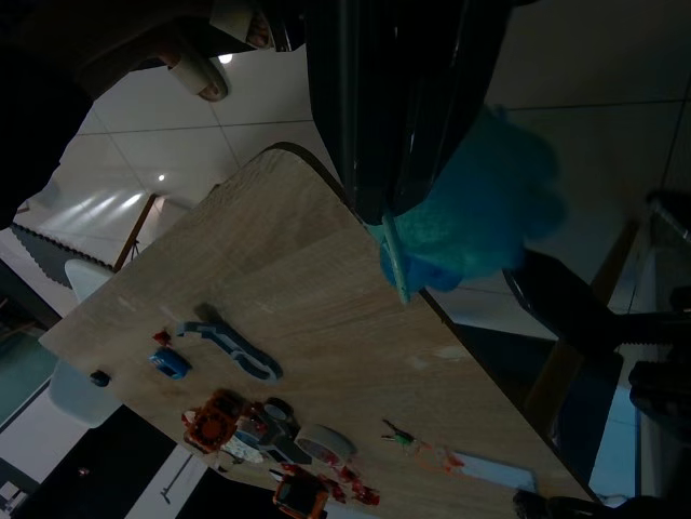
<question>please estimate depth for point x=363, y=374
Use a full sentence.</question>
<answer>The camera is separated from point x=363, y=374 by 46 centimeters.</answer>
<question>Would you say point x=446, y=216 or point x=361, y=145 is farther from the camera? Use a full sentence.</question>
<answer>Checking point x=446, y=216 against point x=361, y=145, the farther from the camera turns out to be point x=446, y=216.</answer>
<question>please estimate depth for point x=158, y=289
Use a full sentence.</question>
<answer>In camera coordinates, point x=158, y=289 has a depth of 53 centimeters.</answer>
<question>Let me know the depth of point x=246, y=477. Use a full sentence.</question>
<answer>The distance from the camera to point x=246, y=477 is 113 centimeters.</answer>
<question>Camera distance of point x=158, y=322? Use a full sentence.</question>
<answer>Point x=158, y=322 appears at a camera distance of 62 centimeters.</answer>
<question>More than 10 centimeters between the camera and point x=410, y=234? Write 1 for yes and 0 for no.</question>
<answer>1</answer>
